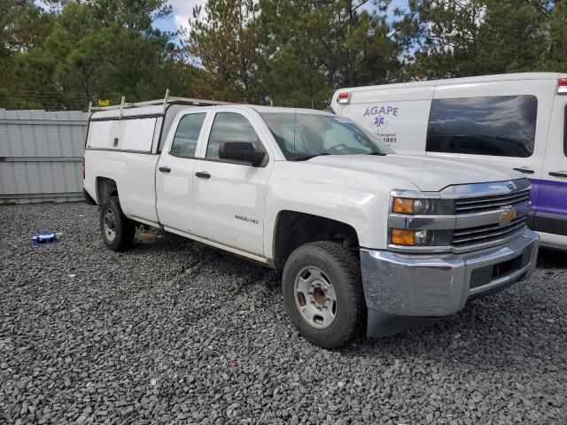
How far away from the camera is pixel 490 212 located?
10.3ft

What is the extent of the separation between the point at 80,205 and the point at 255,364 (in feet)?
28.1

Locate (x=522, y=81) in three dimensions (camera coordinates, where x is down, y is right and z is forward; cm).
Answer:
(-151, 277, 536)

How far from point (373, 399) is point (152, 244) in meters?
4.38

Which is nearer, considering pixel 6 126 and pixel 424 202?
pixel 424 202

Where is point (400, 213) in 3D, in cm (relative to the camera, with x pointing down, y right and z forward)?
(1, 73, 289)

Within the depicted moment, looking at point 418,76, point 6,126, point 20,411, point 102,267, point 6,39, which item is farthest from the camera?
point 6,39

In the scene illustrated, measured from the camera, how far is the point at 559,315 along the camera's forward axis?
13.1 feet

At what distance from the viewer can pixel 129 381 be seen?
117 inches

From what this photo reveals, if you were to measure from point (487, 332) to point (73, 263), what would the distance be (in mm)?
4547

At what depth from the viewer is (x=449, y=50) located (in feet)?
48.7

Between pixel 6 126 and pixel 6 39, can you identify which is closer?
pixel 6 126

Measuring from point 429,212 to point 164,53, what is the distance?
15.0 meters

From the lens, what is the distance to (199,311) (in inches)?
161

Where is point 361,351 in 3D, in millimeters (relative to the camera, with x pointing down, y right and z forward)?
(1026, 580, 3422)

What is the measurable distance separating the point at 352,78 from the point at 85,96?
9391mm

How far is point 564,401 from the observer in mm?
2801

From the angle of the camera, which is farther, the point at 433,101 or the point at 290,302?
the point at 433,101

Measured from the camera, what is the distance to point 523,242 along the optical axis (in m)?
3.50

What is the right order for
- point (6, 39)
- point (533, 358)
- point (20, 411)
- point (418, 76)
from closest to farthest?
point (20, 411) → point (533, 358) → point (418, 76) → point (6, 39)

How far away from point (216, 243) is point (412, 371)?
2.09 metres

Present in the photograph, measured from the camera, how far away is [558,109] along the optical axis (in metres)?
5.11

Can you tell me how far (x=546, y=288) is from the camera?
4676 millimetres
